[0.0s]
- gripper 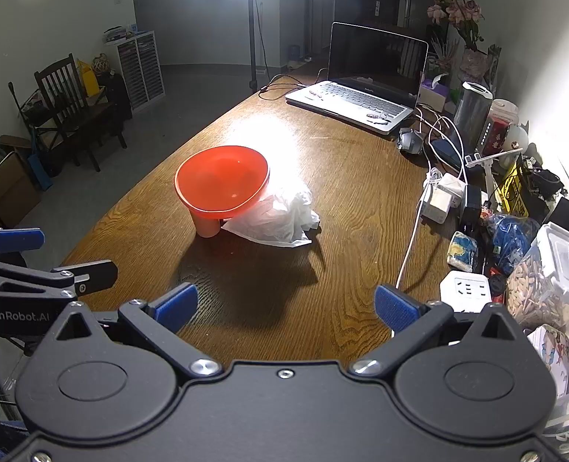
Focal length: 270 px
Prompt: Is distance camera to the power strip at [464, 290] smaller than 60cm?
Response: Yes

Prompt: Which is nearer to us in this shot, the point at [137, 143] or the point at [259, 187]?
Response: The point at [259, 187]

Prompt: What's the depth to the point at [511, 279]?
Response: 31.5cm

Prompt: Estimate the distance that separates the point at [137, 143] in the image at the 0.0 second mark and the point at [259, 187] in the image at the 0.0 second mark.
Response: 218.4cm

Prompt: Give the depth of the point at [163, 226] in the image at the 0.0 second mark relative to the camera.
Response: 42.5cm

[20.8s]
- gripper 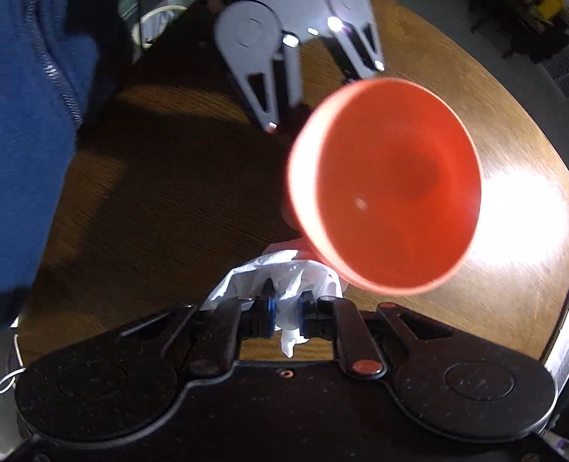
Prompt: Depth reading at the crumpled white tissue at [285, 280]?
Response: 12.5cm

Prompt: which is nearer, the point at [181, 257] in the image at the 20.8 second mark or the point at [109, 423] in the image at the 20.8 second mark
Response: The point at [109, 423] in the image at the 20.8 second mark

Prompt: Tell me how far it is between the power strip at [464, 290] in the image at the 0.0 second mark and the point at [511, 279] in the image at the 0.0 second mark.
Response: 11.5cm

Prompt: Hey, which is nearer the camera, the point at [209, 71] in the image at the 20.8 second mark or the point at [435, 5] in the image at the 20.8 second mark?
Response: The point at [209, 71] in the image at the 20.8 second mark

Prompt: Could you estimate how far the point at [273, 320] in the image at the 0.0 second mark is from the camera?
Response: 32.3cm

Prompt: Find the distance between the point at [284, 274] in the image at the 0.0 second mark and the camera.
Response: 36.6cm

